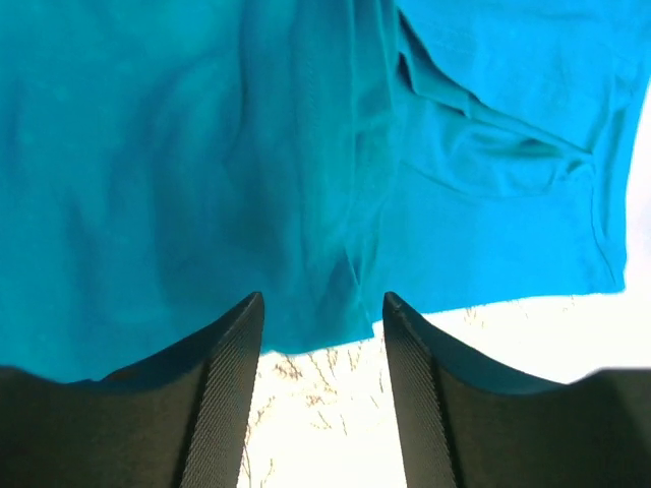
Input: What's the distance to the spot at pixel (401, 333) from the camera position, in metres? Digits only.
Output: 0.111
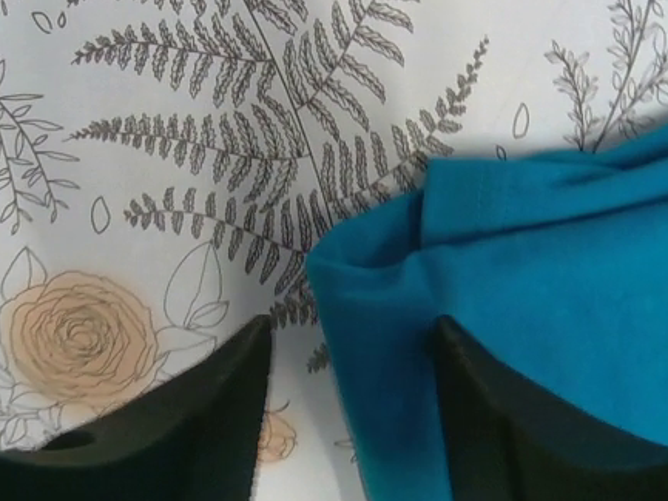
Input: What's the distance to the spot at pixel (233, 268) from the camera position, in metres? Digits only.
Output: 0.160
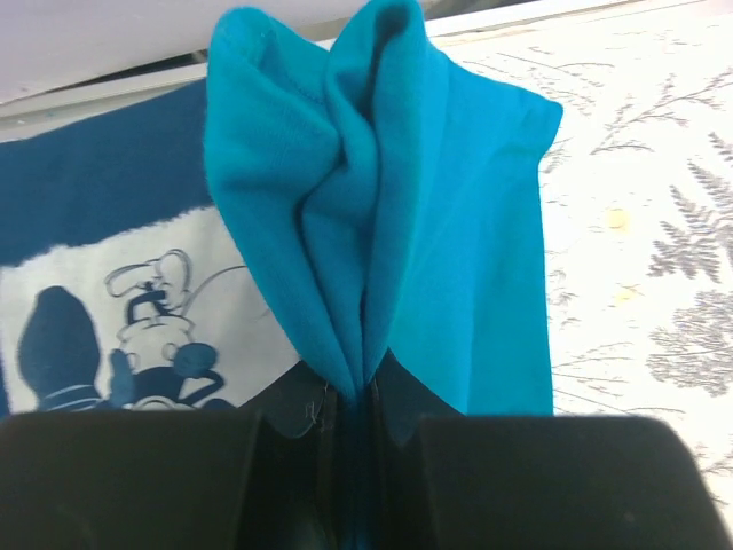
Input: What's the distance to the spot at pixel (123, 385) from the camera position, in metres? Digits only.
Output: 0.247
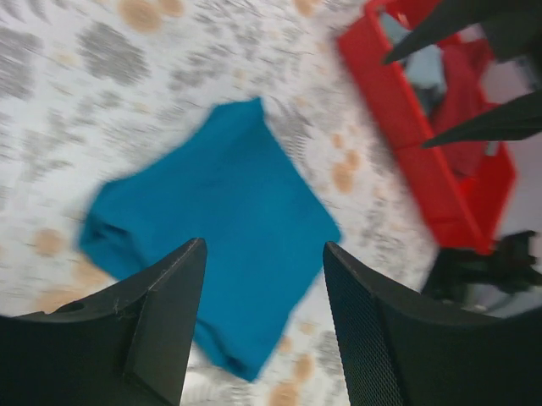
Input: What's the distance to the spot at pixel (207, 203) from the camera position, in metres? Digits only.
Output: 0.327
